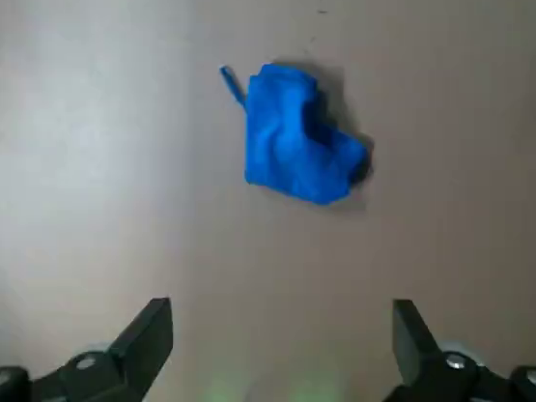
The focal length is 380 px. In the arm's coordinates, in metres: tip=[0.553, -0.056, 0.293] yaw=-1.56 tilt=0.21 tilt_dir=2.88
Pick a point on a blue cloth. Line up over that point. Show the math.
Blue cloth: at (296, 145)
Going straight down, the gripper lands at: (310, 151)
Offset right in the picture ~ -0.015 m
Offset up in the picture ~ 0.006 m
Picture right, in the arm's axes = (cos(yaw), sin(yaw)) = (cos(-1.56), sin(-1.56)) = (0.011, -1.000)
Picture up, in the arm's axes = (-sin(yaw), cos(yaw)) = (1.000, 0.011)
Move = offset right * picture right + offset up * picture up = -0.015 * (0.011, -1.000) + 0.006 * (1.000, 0.011) = (0.006, 0.015) m
Target = tip + move = (0.553, -0.056) + (0.006, 0.015) = (0.559, -0.041) m
Length of the move = sqrt(0.006**2 + 0.015**2) = 0.016 m
Already lined up (within 0.02 m)? 0.016 < 0.02, so yes
